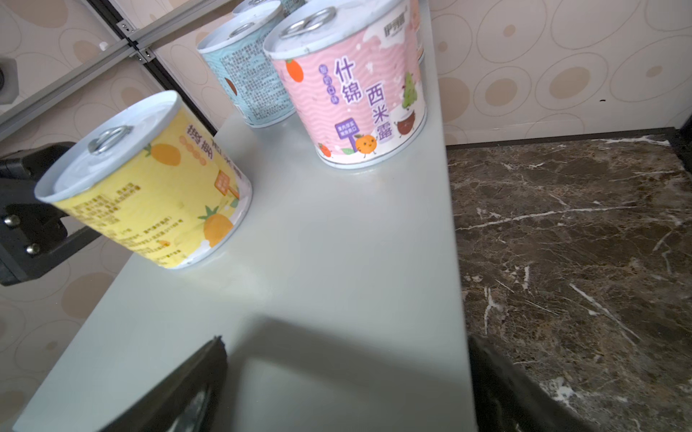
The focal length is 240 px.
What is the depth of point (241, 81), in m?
0.19
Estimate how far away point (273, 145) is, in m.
0.19
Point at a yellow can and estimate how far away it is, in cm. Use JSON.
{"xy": [147, 182], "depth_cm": 10.8}
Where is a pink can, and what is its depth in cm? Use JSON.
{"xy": [342, 50], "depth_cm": 10.0}
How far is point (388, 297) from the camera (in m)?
0.09
